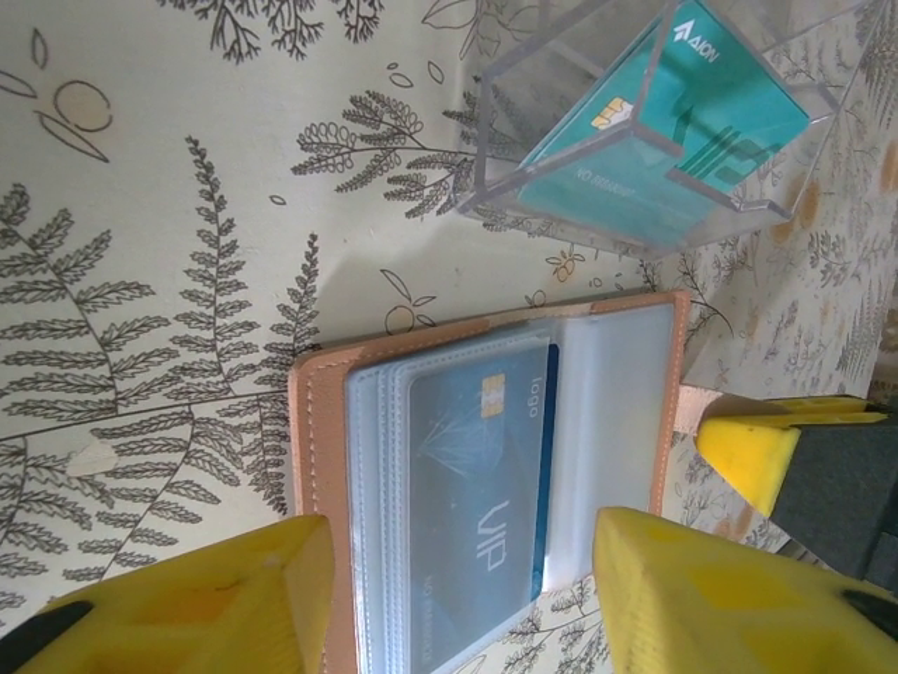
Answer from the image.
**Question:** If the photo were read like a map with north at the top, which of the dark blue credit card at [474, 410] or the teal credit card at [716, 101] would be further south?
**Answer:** The dark blue credit card.

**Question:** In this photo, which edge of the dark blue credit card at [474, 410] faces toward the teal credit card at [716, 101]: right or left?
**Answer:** Right.

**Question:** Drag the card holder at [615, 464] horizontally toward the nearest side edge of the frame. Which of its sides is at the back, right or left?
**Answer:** Left.

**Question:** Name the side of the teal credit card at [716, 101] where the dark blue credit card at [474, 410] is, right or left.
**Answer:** Left.

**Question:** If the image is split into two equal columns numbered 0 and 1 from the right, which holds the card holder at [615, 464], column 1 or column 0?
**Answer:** Column 0.

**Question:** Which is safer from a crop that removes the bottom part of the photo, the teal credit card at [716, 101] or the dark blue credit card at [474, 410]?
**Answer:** The teal credit card.

